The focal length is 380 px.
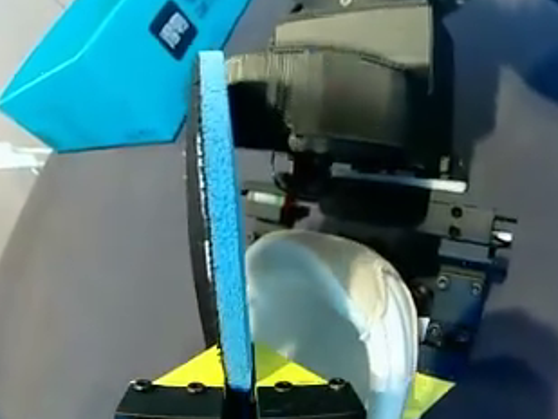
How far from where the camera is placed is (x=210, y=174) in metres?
0.092

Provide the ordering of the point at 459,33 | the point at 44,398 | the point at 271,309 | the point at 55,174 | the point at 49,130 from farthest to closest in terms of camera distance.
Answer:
1. the point at 55,174
2. the point at 49,130
3. the point at 44,398
4. the point at 459,33
5. the point at 271,309

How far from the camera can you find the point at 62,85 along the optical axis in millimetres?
340

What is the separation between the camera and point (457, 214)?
131mm

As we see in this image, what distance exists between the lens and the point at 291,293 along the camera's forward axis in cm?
14.5

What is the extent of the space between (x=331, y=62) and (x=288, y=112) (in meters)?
0.017

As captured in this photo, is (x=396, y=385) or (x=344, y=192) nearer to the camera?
(x=396, y=385)

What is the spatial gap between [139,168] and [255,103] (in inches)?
12.97

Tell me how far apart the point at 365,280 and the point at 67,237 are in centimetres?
40.0

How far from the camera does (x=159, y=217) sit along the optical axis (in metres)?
0.346

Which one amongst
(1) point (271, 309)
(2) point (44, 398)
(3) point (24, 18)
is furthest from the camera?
(3) point (24, 18)

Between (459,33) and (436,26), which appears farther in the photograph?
(459,33)

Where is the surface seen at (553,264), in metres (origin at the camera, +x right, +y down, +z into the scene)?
(0.159, 0.032, 0.177)

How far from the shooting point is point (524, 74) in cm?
23.5

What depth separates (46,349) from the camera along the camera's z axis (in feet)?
1.107

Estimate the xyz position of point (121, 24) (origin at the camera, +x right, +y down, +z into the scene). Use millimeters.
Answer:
(-150, -182, 319)

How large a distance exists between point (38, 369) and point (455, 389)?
39.4 centimetres

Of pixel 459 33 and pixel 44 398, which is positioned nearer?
pixel 459 33

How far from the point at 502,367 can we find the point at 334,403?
5.63 inches

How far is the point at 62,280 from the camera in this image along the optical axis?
37.8 cm

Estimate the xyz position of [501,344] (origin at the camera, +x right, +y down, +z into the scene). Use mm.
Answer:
(122, 73, 173)

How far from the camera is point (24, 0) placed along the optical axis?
52.41 inches

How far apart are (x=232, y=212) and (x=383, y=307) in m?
0.069
